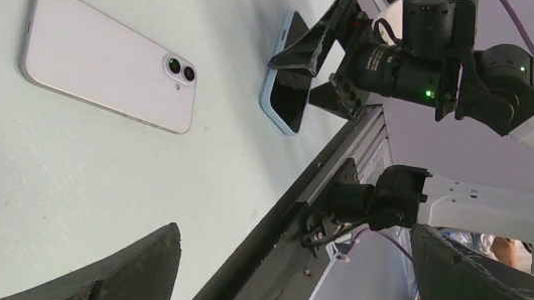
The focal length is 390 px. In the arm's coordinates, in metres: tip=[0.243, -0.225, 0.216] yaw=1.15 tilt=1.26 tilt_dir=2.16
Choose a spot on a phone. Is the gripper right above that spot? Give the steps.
Phone: pixel (81, 54)
Where the gripper would land: (29, 225)
Offset right in the image ≈ 0.028 m
Offset up in the image ≈ 0.125 m
Image right, in the arm's axes = (cos(yaw), sin(yaw)) = (cos(1.15), sin(1.15)) = (0.408, 0.913)
Image up, in the arm's axes = (-sin(yaw), cos(yaw)) = (-0.913, 0.408)
Move = offset right × image right + offset up × image up = 0.028 × (0.408, 0.913) + 0.125 × (-0.913, 0.408) = (-0.103, 0.077) m
Target = tip + move = (0.243, -0.225) + (-0.103, 0.077) = (0.140, -0.148) m
Distance to move = √((-0.103)² + 0.077²) = 0.129 m
Lined up (within 0.02 m)? 0.129 ≥ 0.02, so no
